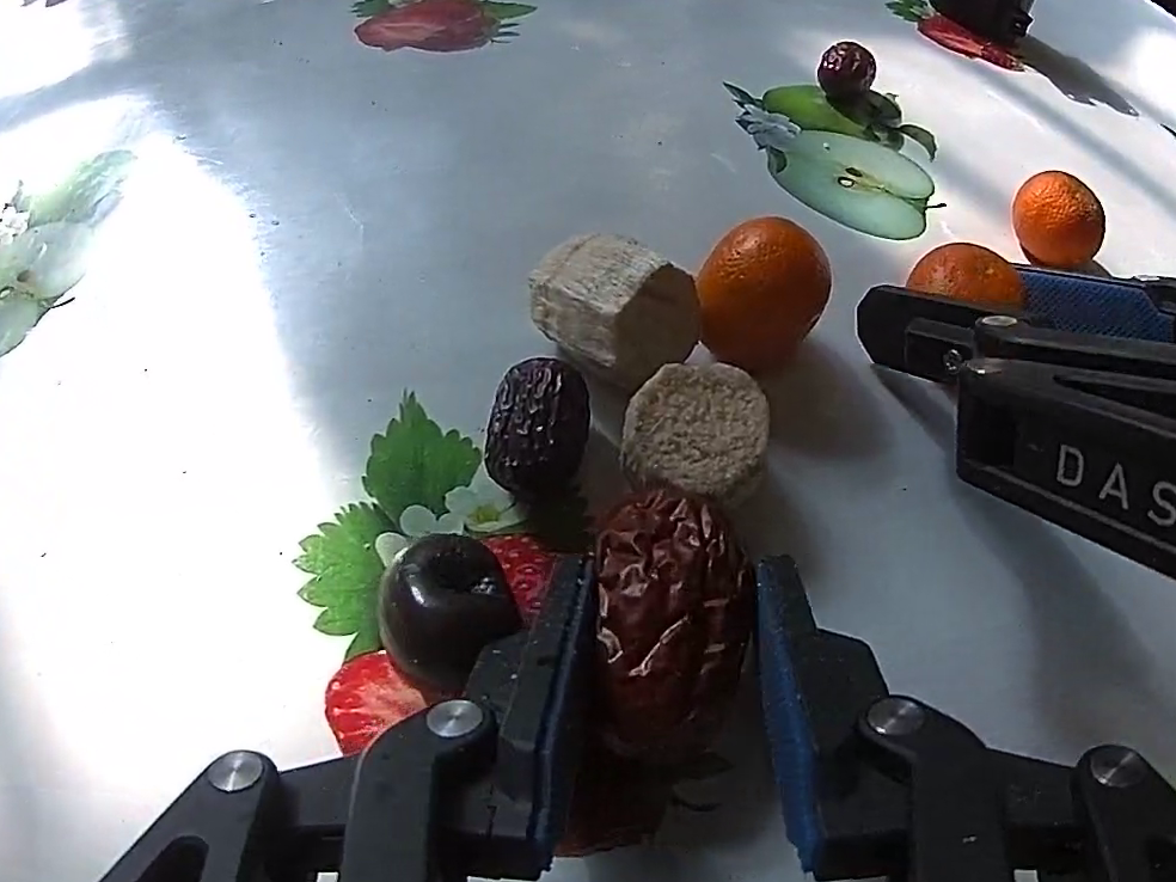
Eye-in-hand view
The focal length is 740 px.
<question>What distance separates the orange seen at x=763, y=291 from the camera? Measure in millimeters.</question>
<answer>The distance from the camera to the orange seen at x=763, y=291 is 149mm.</answer>
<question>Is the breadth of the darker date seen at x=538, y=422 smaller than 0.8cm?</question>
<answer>No.</answer>
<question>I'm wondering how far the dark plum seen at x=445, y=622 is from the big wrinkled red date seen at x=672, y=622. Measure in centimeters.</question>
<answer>Taking depth into account, the big wrinkled red date seen at x=672, y=622 and the dark plum seen at x=445, y=622 are 3cm apart.</answer>
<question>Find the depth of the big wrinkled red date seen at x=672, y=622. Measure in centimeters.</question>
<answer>The big wrinkled red date seen at x=672, y=622 appears at a camera distance of 10cm.</answer>
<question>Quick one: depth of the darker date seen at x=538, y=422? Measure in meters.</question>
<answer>Seen from the camera, the darker date seen at x=538, y=422 lies at a depth of 0.13m.</answer>
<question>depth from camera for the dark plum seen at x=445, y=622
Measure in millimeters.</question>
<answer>Measured from the camera, the dark plum seen at x=445, y=622 is 103mm away.</answer>
